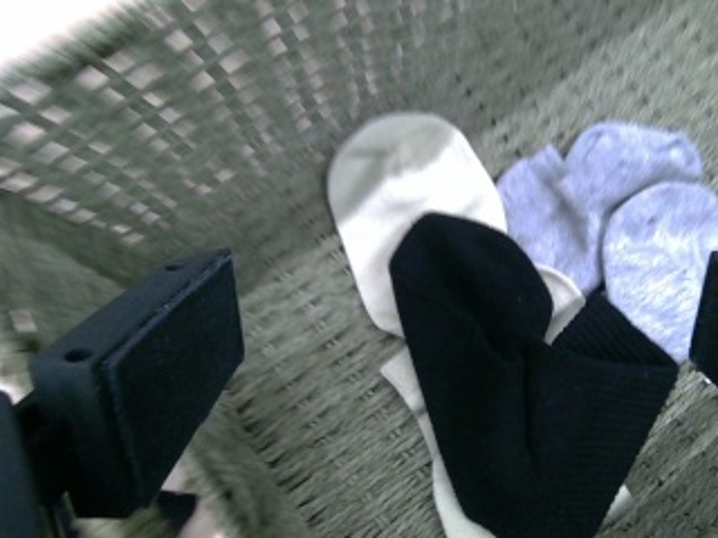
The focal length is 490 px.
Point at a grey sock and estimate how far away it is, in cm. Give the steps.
Pixel: (631, 211)
Edge pixels: (633, 322), (694, 184)
Size in pixels = sqrt((694 - 633)^2 + (322 - 184)^2) = 151 px
Real size: about 6.8 cm
Depth = focal length * real size / size in pixels = 490 * 6.8 / 151 = 22.1 cm
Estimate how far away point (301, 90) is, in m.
0.202
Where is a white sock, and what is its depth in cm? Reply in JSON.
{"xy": [407, 202], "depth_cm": 23.4}
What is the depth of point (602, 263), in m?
0.211
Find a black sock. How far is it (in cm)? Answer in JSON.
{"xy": [519, 393], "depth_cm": 18.2}
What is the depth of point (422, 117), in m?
0.232
